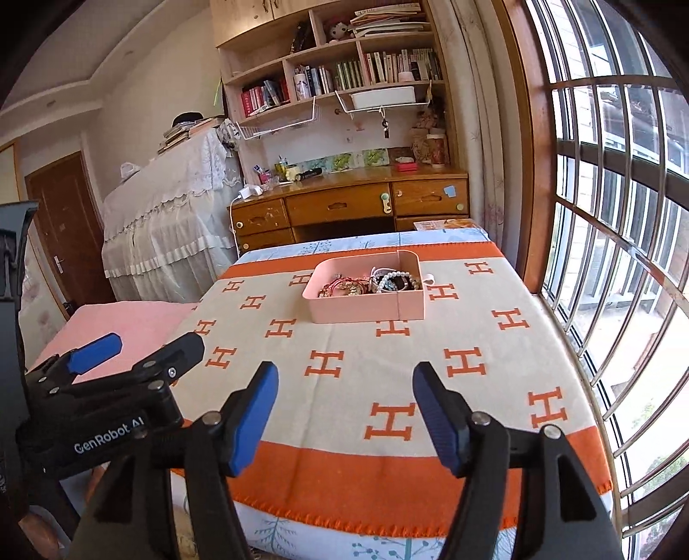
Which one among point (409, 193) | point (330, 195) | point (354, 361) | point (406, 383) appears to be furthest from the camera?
point (330, 195)

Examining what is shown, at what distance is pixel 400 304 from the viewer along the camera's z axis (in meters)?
0.36

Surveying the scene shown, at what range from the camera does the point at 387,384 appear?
0.932ft

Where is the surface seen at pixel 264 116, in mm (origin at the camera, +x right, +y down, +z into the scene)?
(-456, -1016, 1173)

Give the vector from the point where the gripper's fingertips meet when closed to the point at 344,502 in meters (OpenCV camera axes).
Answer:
(-0.002, 0.143, 0.050)

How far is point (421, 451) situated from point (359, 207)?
1.06 metres

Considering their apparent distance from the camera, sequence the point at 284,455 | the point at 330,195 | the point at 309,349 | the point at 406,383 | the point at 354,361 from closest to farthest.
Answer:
the point at 284,455 → the point at 406,383 → the point at 354,361 → the point at 309,349 → the point at 330,195

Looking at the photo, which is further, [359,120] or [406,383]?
[359,120]

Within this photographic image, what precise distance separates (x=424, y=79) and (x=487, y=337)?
1335 mm

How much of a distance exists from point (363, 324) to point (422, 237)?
0.33 metres

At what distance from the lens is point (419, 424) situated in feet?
0.77

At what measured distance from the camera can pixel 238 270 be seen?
63.7 cm

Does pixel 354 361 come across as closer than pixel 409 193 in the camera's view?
Yes

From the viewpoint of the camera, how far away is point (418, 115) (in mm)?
1213

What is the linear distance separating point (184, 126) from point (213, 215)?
689mm

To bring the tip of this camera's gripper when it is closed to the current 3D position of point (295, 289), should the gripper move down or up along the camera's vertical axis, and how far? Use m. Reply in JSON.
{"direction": "up", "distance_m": 0.051}

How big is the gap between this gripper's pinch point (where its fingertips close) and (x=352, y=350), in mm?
214

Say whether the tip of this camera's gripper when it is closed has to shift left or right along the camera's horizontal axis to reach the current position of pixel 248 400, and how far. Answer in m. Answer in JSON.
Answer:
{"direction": "left", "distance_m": 0.037}

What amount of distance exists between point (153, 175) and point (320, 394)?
1.90m

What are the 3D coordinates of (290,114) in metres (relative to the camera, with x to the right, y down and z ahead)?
(-0.329, -1.093, 1.276)

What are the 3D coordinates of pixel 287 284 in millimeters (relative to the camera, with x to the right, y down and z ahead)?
(-117, -26, 526)

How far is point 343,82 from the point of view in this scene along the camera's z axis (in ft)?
3.44

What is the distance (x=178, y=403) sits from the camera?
0.30 meters

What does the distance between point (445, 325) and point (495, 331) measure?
7.2 centimetres

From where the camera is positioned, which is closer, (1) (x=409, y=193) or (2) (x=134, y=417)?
(2) (x=134, y=417)

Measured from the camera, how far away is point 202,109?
1.16m

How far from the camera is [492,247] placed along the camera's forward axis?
0.50 metres
